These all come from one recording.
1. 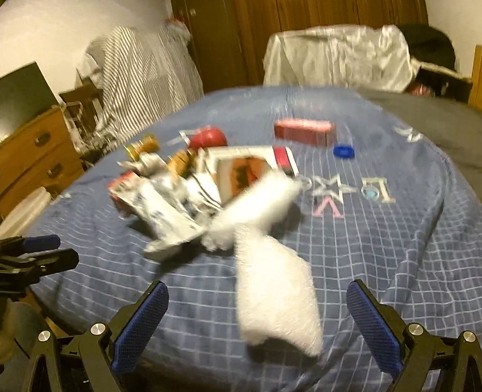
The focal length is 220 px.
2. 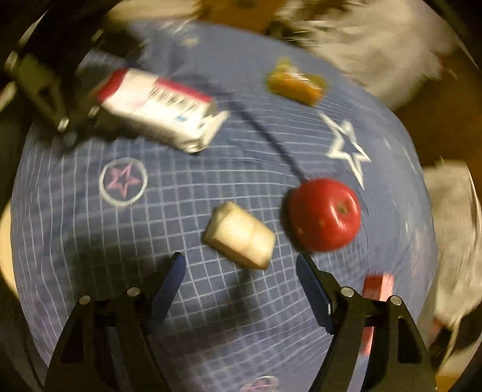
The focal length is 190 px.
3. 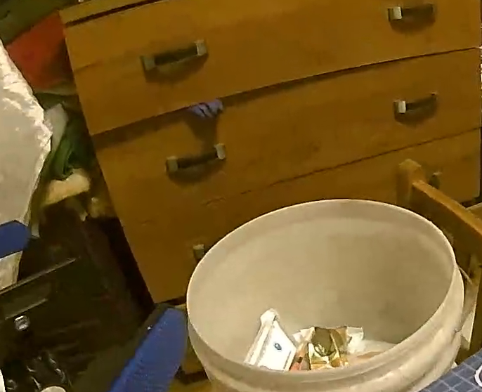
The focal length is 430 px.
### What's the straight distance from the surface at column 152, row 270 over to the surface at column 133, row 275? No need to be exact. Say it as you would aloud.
Three inches.

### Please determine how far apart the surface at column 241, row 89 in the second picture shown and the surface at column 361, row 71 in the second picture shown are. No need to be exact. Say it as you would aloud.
Forty-nine inches.

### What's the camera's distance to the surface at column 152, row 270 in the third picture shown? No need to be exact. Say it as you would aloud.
Thirty-one inches.

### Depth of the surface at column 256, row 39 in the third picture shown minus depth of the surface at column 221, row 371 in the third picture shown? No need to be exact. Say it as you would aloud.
Fourteen inches.

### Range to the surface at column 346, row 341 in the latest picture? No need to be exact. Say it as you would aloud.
Seventeen inches.

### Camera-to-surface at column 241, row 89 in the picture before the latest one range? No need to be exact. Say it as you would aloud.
Ten inches.

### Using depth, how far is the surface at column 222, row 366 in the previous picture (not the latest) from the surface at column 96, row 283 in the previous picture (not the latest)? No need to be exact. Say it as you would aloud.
Seven inches.

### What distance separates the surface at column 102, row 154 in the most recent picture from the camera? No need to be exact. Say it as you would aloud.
Twenty-seven inches.

